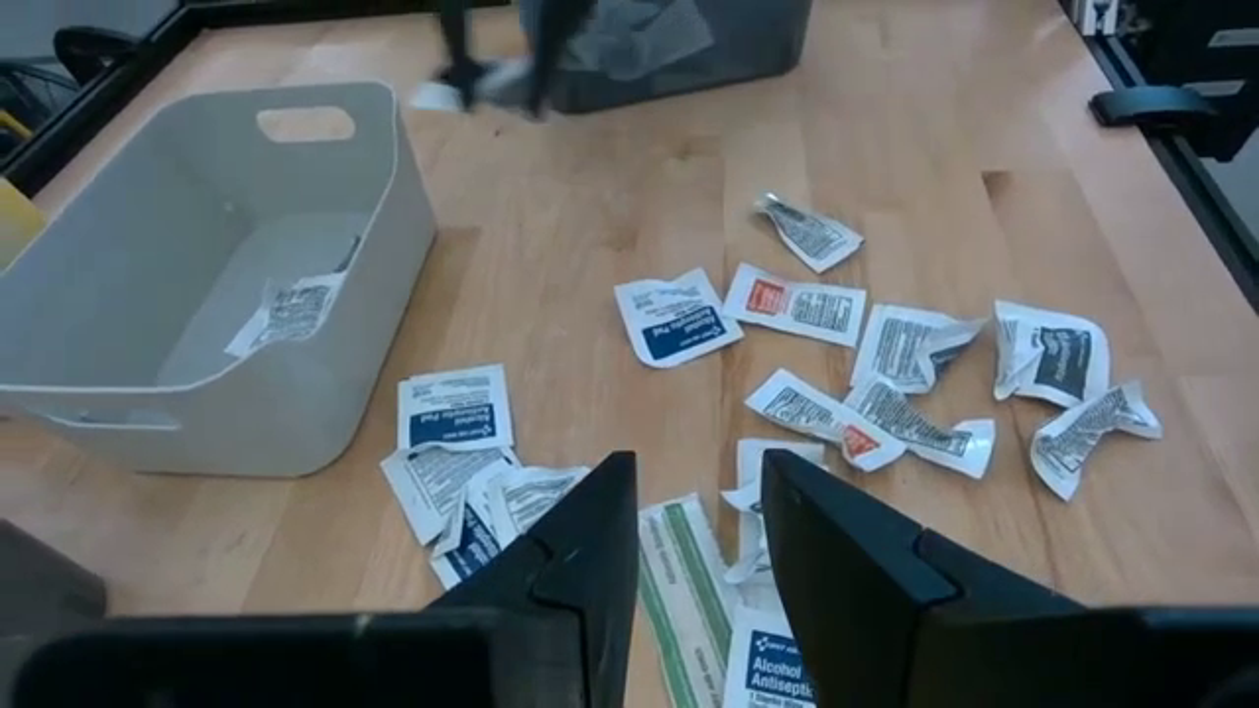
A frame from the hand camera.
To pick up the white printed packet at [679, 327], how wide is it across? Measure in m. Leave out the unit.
0.048
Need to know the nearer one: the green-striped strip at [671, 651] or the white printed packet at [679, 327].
green-striped strip
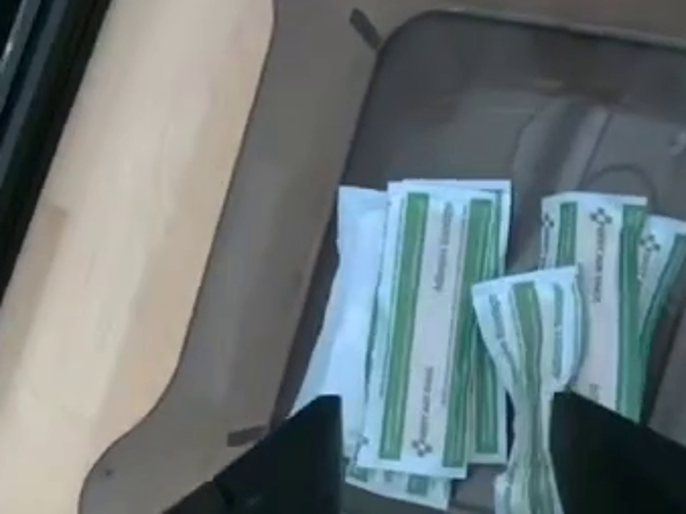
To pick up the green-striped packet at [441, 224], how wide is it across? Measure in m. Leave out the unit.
0.030
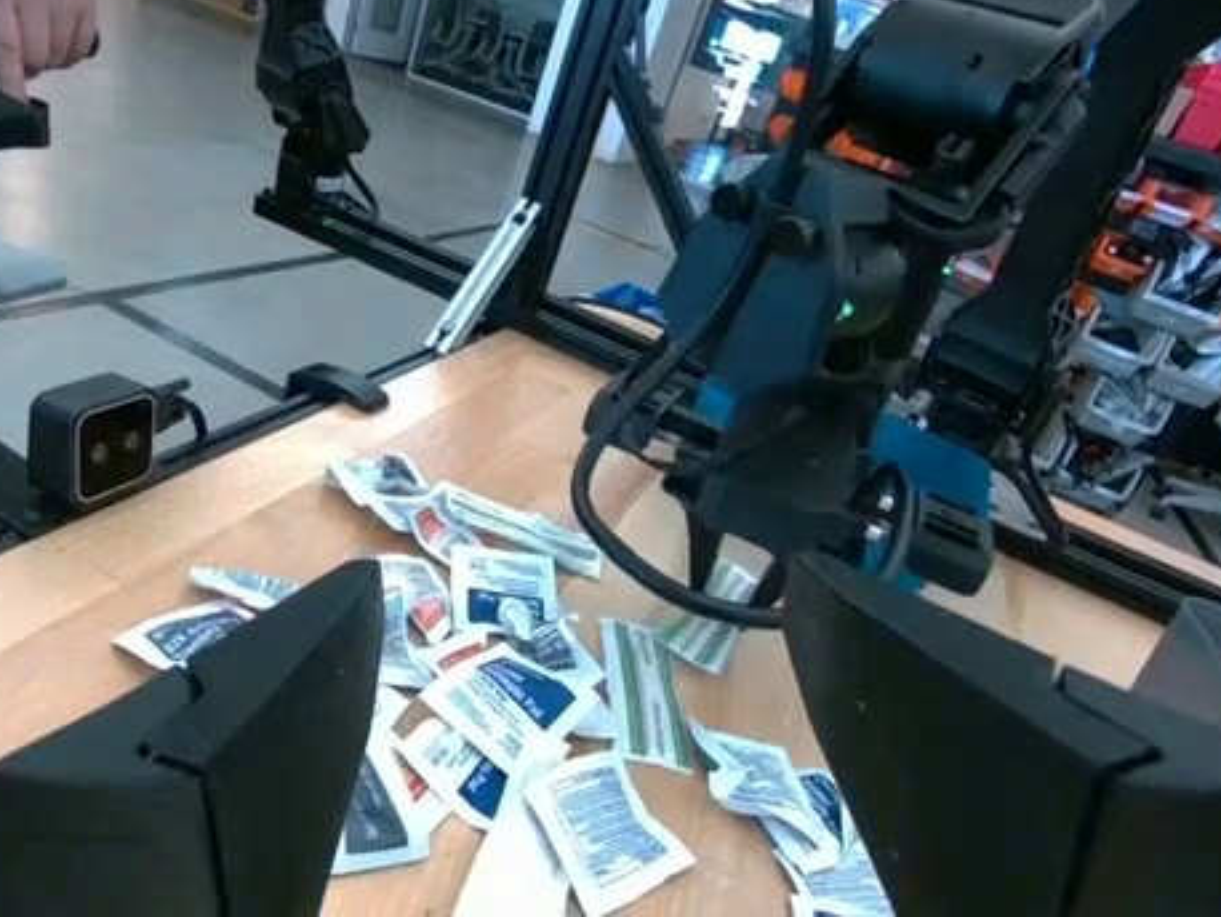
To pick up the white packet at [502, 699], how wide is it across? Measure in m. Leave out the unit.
0.052
